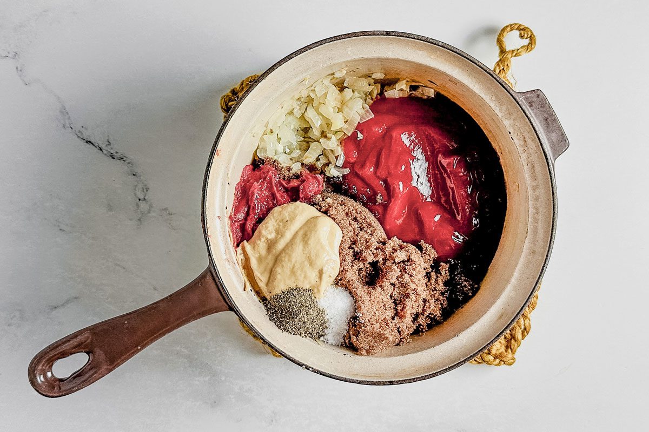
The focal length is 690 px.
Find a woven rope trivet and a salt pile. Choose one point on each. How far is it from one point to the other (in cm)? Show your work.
Woven rope trivet: pixel (503, 70), depth ≈ 44.0 cm
Salt pile: pixel (337, 314), depth ≈ 40.2 cm
Gap across the image ≈ 18.5 cm
Depth gap = 44.0 - 40.2 = 3.8 cm
Total distance = √(gap across the image² + depth gap²) = √(18.5² + 3.8²) = 18.9 cm
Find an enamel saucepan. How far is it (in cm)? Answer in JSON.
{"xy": [234, 148], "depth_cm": 38.9}
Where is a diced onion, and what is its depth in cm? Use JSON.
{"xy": [325, 119], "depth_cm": 42.3}
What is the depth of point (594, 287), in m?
0.467
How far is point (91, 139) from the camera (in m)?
0.457
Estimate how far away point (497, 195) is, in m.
0.423
